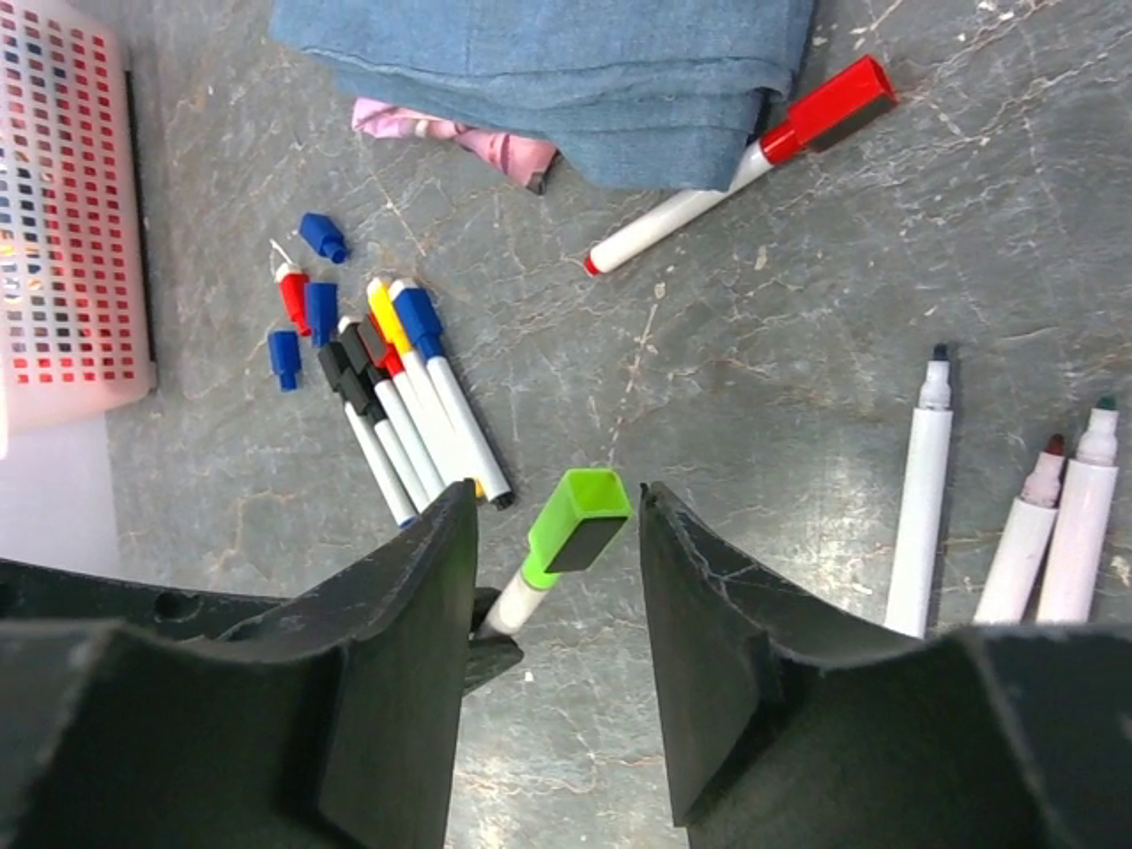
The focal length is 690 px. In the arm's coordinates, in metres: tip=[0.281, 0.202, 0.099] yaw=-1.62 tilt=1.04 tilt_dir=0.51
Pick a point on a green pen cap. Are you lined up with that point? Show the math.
Green pen cap: at (588, 508)
Spot straight below the gripper: (557, 504)
Error right in the image ≈ 0.014 m
Error up in the image ≈ 0.002 m
Image right, in the arm's axes = (cos(yaw), sin(yaw)) = (cos(-1.62), sin(-1.62)) = (-0.049, -0.999)
Image up, in the arm's axes = (-sin(yaw), cos(yaw)) = (0.999, -0.049)
Move = error right * image right + error up * image up = 0.014 * (-0.049, -0.999) + 0.002 * (0.999, -0.049) = (0.001, -0.014) m
Target = tip + move = (0.281, 0.202) + (0.001, -0.014) = (0.282, 0.188) m
Distance to move = sqrt(0.001^2 + (-0.014)^2) = 0.014 m
Lined up (within 0.02 m)? 0.014 < 0.02, so yes
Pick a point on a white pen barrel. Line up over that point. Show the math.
White pen barrel: at (1028, 529)
Spot straight below the gripper: (557, 504)
Error right in the image ≈ 0.075 m
Error up in the image ≈ -0.008 m
Image right, in the arm's axes = (cos(yaw), sin(yaw)) = (cos(-1.62), sin(-1.62)) = (-0.049, -0.999)
Image up, in the arm's axes = (-sin(yaw), cos(yaw)) = (0.999, -0.049)
Move = error right * image right + error up * image up = 0.075 * (-0.049, -0.999) + (-0.008) * (0.999, -0.049) = (-0.012, -0.075) m
Target = tip + move = (0.281, 0.202) + (-0.012, -0.075) = (0.269, 0.127) m
Distance to move = sqrt((-0.012)^2 + (-0.075)^2) = 0.076 m
Lined up already (within 0.02 m)? 0.076 >= 0.02, so no
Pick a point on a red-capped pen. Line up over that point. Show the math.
Red-capped pen: at (832, 114)
Spot straight below the gripper: (557, 504)
Error right in the image ≈ 0.030 m
Error up in the image ≈ 0.096 m
Image right, in the arm's axes = (cos(yaw), sin(yaw)) = (cos(-1.62), sin(-1.62)) = (-0.049, -0.999)
Image up, in the arm's axes = (-sin(yaw), cos(yaw)) = (0.999, -0.049)
Move = error right * image right + error up * image up = 0.030 * (-0.049, -0.999) + 0.096 * (0.999, -0.049) = (0.094, -0.035) m
Target = tip + move = (0.281, 0.202) + (0.094, -0.035) = (0.375, 0.167) m
Distance to move = sqrt(0.094^2 + (-0.035)^2) = 0.100 m
Lined up already (within 0.02 m)? 0.100 >= 0.02, so no
